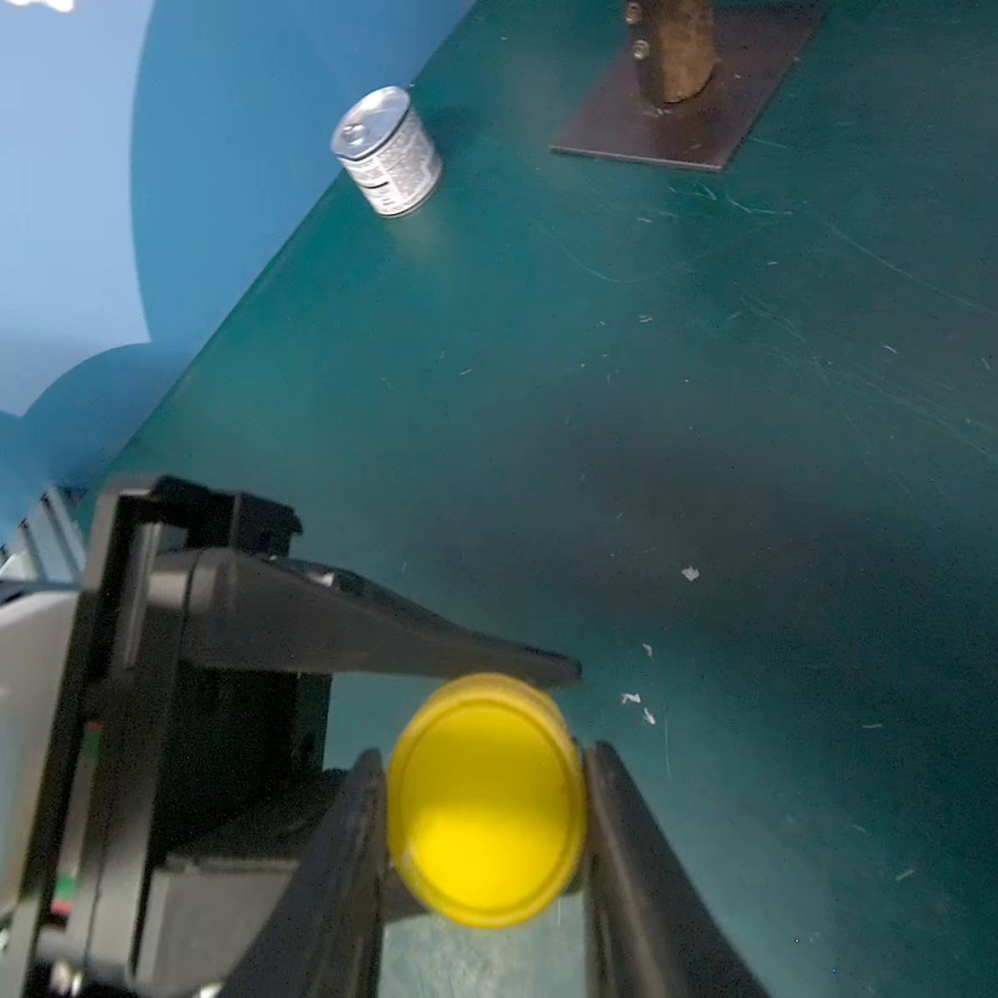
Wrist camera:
From this photo, how wide is the tin can? -> 3 inches.
What's the range from the camera to the yellow lid? -> 3 inches.
How far is the tin can at (387,151) from the yellow lid at (487,800)? -> 19 inches.
